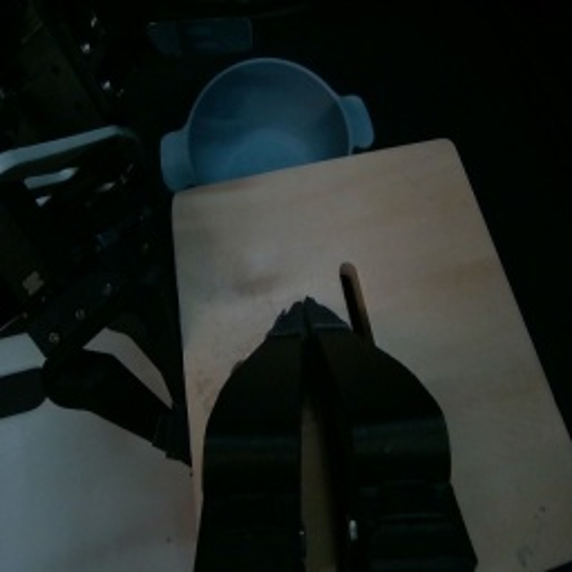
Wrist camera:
Q1. Is the surface at <224, 367> nearer the camera than the surface at <452, 512>, or is it the reverse?
[a] the surface at <452, 512>
[b] the surface at <224, 367>
A1. a

Q2. How far is the surface at <401, 541> from me, looking through this camera?
[a] 0.065 m
[b] 0.113 m
A2. a

Q3. Please report the distance between the lens and the surface at <208, 530>.
[a] 0.032 m
[b] 0.015 m
[c] 0.068 m
A3. c

